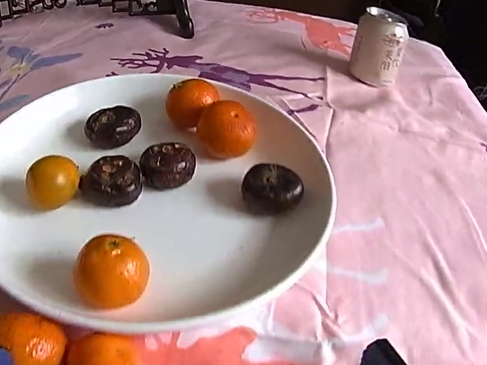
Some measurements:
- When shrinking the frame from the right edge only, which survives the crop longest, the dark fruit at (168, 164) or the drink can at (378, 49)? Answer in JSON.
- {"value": "the dark fruit"}
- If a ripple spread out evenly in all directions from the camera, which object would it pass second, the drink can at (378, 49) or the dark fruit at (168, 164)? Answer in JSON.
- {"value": "the drink can"}
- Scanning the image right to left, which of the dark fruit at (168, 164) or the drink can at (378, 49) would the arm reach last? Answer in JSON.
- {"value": "the dark fruit"}
